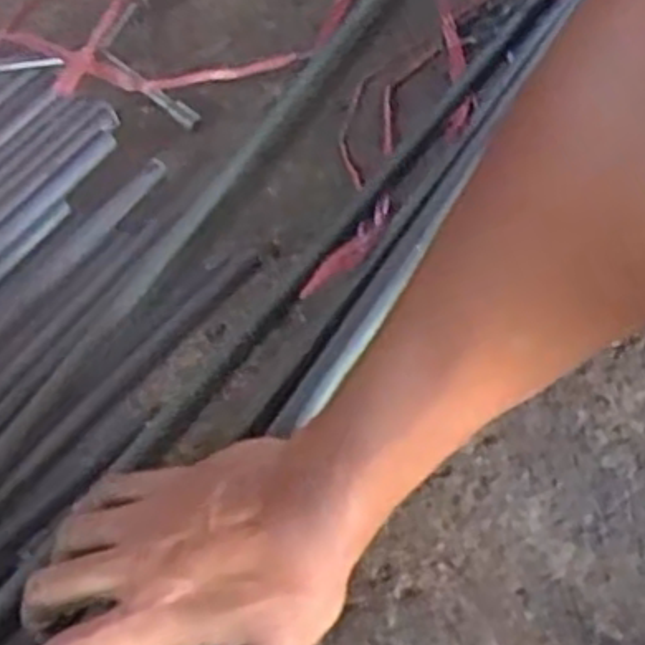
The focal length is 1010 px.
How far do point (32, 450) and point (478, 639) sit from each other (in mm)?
246

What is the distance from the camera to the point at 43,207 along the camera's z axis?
617 mm

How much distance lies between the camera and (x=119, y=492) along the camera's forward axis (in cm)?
47.2

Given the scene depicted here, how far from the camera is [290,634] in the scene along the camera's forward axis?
1.365ft

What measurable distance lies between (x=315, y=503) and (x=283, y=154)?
0.295 m

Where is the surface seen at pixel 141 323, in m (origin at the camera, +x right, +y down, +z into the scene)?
(-0.102, 0.000, 0.578)

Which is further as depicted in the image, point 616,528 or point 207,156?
point 207,156

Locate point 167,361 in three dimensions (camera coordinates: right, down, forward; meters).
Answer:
(-0.085, 0.021, 0.565)

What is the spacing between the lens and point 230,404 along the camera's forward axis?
0.549m

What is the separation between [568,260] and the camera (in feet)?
0.986

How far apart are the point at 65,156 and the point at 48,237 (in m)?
0.058

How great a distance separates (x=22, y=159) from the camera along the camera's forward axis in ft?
2.084

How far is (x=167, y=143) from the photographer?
2.144 feet

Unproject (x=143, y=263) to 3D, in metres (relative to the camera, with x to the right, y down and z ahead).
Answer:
(-0.106, -0.035, 0.602)

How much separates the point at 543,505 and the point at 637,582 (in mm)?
56

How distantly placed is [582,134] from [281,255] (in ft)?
1.081

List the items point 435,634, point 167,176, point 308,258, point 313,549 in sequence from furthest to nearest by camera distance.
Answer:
point 167,176
point 308,258
point 435,634
point 313,549

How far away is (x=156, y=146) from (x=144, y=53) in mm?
104

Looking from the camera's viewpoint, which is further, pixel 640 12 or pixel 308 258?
pixel 308 258

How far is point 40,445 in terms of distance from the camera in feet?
1.769

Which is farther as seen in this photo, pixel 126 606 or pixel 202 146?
pixel 202 146

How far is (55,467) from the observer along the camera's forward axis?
1.748 feet

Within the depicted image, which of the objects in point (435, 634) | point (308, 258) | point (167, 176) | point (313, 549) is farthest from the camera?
point (167, 176)
